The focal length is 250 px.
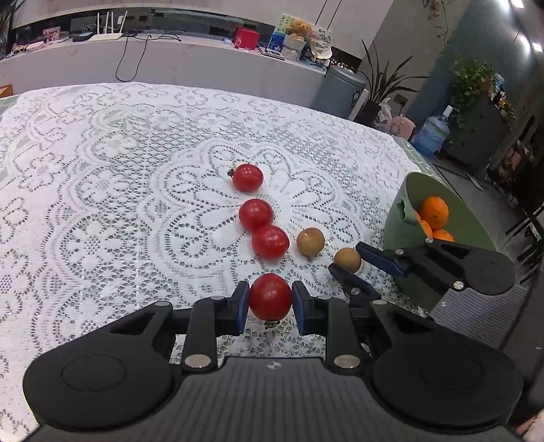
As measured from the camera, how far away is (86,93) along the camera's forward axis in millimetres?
315

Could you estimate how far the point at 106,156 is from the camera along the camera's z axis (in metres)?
0.239

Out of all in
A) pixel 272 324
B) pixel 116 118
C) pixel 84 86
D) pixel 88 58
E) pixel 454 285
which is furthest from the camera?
pixel 88 58

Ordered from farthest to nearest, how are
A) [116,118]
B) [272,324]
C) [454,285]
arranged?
[116,118], [272,324], [454,285]

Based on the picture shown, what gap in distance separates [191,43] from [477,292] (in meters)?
1.534

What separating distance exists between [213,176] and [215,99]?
8.80 inches

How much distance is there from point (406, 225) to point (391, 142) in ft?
1.516

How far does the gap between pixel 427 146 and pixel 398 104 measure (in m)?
0.486

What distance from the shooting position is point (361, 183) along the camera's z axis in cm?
37.8

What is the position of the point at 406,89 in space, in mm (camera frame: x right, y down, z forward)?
(975, -1006, 1474)

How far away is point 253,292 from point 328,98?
5.042 ft

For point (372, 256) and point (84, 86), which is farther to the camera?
point (84, 86)

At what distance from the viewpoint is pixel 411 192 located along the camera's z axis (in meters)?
0.299

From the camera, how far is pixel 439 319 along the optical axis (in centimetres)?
12.2

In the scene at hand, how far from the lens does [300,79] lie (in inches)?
55.68

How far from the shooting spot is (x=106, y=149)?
0.812 feet

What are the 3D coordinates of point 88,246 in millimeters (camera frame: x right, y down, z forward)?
(-155, 16, 172)

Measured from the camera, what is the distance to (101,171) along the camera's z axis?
22.4 centimetres

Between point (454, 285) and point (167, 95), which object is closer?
point (454, 285)

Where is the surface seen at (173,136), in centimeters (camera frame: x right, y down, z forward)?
(-13.0, -11.9, 30.1)

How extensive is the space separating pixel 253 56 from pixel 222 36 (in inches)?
13.81

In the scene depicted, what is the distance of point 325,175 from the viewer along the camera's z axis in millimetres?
355

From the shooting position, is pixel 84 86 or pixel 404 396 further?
pixel 84 86
